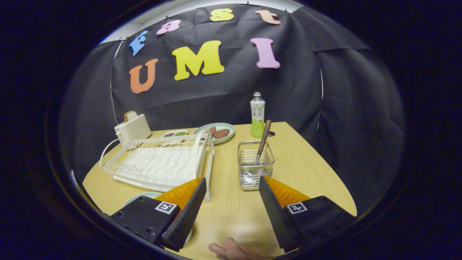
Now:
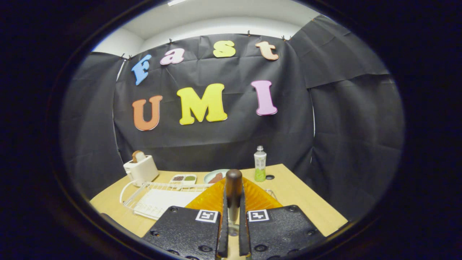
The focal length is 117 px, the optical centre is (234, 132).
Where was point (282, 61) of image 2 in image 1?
[284, 26]
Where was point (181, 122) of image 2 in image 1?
[176, 78]
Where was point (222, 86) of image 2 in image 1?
[219, 42]
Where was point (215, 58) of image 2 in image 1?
[212, 22]
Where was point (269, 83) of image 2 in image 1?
[270, 40]
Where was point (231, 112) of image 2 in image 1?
[229, 65]
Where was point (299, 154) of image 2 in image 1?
[305, 114]
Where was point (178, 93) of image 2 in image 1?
[173, 53]
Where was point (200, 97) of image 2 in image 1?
[196, 53]
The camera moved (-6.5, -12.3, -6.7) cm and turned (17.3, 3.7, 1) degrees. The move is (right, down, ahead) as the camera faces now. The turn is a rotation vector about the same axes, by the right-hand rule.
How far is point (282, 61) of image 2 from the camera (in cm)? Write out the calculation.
In image 1: (284, 26)
Lens distortion: too large to triangulate
Estimated depth ≈ 77.1 cm
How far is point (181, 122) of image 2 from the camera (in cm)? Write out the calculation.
In image 1: (176, 78)
Lens distortion: too large to triangulate
Estimated depth ≈ 77.0 cm
